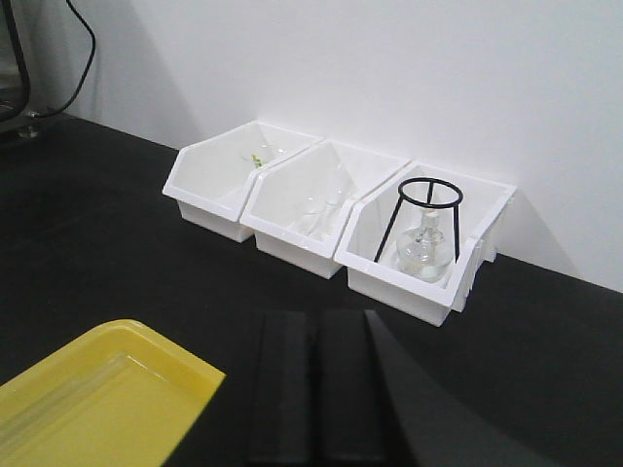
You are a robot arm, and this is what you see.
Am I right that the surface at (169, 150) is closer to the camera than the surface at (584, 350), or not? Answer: No
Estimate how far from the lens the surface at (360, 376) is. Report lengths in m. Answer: 0.089 m
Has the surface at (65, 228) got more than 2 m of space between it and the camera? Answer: No
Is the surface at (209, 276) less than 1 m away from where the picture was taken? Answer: Yes
